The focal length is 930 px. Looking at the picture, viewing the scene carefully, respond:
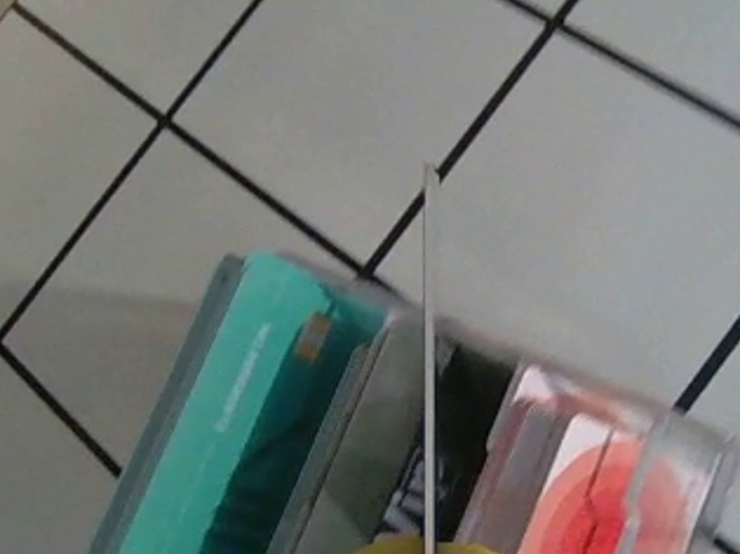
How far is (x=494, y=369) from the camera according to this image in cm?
22.2

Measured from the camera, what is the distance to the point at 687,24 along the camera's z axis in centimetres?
27.6

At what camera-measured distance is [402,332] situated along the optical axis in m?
0.220

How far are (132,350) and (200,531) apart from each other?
0.358 ft

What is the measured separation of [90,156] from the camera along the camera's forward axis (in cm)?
34.3

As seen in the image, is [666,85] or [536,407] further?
[666,85]

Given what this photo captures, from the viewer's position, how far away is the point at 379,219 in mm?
295

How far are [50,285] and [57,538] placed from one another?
87mm

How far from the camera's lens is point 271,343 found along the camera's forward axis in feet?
0.731

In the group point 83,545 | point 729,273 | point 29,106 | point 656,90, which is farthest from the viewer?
point 29,106

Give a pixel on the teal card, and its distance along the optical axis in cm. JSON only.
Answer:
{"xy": [236, 440], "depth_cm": 22.1}

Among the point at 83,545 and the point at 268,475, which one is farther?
the point at 83,545

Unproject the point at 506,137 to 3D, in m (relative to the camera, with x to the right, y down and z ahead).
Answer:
(0.043, -0.044, 0.287)

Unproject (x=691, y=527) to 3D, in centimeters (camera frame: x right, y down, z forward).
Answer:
(8.0, 6.2, 22.8)

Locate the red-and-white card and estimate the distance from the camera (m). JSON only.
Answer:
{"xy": [600, 498], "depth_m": 0.213}

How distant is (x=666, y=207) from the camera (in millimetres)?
264

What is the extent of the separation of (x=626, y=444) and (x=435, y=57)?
0.147 meters

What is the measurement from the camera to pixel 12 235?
1.134 feet

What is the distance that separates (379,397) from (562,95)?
0.400 ft
